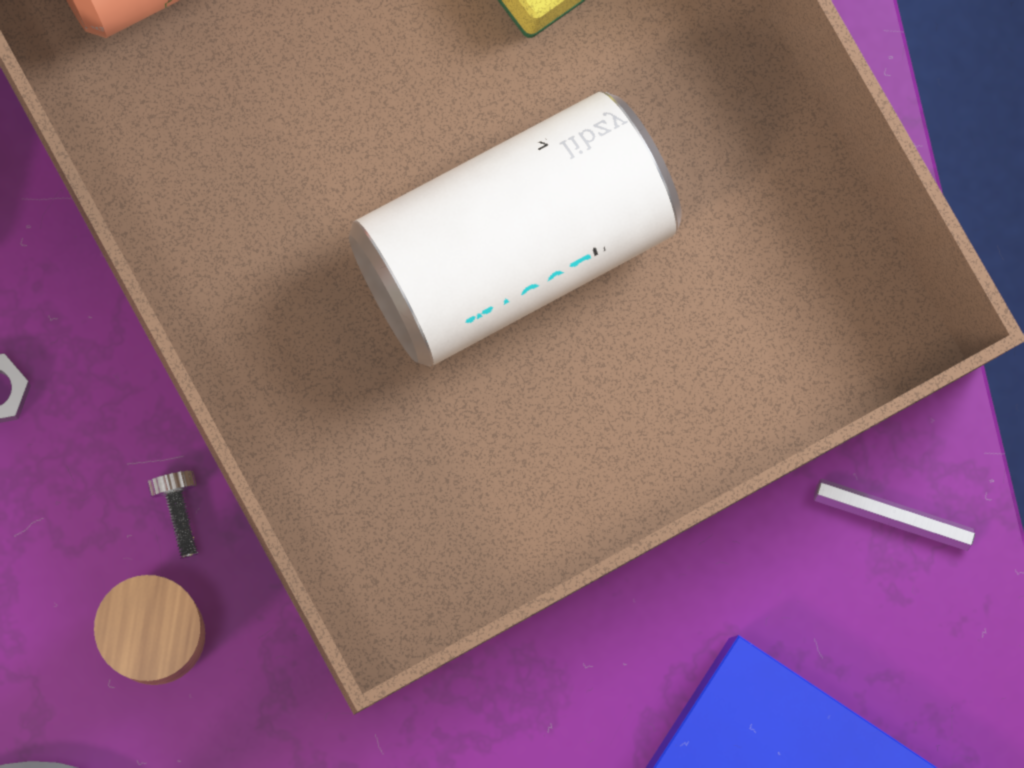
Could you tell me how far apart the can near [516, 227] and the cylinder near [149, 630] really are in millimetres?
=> ~212 millimetres
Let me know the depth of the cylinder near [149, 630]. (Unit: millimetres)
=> ~1070 millimetres
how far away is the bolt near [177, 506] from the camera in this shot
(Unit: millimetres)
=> ~1122 millimetres
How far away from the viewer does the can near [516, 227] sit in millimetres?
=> ~1090 millimetres
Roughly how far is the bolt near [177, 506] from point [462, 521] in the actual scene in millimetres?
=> ~116 millimetres
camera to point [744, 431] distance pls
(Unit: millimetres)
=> ~1153 millimetres
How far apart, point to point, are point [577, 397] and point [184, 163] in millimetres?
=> ~190 millimetres
